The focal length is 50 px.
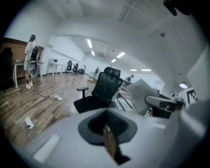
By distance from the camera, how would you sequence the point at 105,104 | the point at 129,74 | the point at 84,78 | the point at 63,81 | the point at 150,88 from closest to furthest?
the point at 150,88 → the point at 105,104 → the point at 63,81 → the point at 84,78 → the point at 129,74

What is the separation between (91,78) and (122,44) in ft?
5.387

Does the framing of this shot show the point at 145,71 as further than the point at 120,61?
No

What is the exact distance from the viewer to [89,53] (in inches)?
217.37

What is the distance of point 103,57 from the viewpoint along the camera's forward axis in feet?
18.668

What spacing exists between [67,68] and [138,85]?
4.895m

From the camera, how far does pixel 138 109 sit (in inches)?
6.17

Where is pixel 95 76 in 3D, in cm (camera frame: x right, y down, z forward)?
(-26.3, -21.0, 129.8)

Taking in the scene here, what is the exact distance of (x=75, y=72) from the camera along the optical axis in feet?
12.667

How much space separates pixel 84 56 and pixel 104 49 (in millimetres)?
3098

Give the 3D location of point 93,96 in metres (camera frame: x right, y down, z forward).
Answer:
(-0.240, 0.264, 1.003)

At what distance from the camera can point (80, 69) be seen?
208.37 inches

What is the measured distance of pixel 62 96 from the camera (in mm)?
1162

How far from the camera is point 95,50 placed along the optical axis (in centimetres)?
470.9

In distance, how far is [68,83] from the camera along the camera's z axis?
2.122 m

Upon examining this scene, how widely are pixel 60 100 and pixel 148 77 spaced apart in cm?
646.6

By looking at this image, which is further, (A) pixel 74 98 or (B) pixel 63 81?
(B) pixel 63 81
